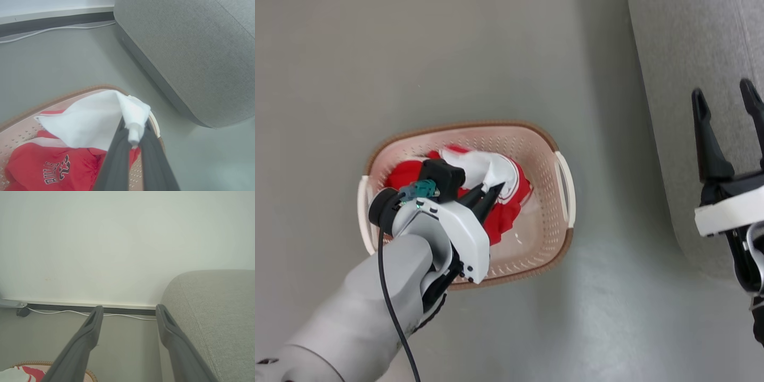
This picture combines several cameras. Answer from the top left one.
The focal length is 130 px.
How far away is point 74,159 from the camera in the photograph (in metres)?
0.233

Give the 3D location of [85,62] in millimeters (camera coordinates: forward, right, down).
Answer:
(521, -160, -128)

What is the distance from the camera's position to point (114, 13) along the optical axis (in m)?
0.452

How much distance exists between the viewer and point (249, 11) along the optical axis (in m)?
0.249

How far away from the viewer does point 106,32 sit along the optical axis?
25.61 inches

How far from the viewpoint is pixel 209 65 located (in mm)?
278

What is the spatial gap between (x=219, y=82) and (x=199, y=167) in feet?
1.112

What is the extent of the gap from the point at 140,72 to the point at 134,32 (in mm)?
186

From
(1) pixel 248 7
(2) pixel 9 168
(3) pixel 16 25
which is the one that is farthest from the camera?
(3) pixel 16 25

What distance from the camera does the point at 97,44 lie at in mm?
590

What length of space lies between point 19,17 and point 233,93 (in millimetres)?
687

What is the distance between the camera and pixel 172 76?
0.364m

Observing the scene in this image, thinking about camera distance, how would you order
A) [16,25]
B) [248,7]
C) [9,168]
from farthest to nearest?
[16,25]
[248,7]
[9,168]

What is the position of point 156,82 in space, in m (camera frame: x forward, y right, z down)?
(0.430, 0.098, -0.043)

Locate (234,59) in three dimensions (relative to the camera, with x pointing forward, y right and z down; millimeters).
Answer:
(246, 219, -75)

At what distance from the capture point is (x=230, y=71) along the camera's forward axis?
25.4cm

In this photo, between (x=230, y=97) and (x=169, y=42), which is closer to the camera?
(x=230, y=97)

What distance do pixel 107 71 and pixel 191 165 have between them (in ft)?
1.566

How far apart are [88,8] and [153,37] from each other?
0.392 m

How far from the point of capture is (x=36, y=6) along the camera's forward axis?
46.8cm

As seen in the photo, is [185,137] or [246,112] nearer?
[246,112]

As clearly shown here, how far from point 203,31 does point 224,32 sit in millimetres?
41

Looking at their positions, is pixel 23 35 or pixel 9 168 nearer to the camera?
pixel 9 168
